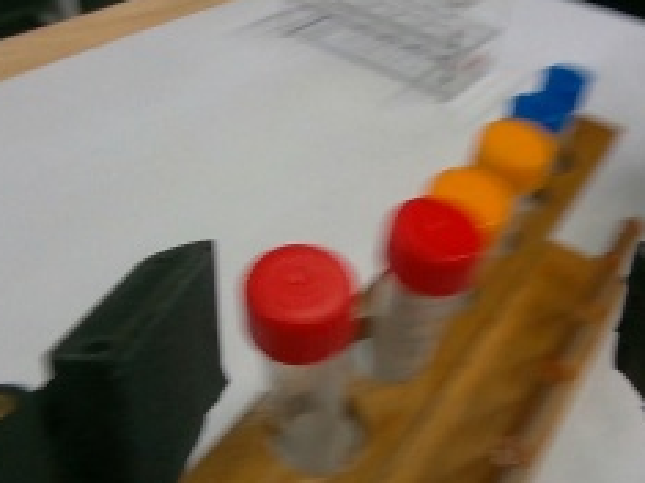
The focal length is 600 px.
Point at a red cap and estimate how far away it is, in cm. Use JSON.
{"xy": [435, 240], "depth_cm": 12.1}
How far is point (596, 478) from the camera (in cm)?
23.0
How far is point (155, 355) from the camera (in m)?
0.072
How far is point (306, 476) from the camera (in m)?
0.130
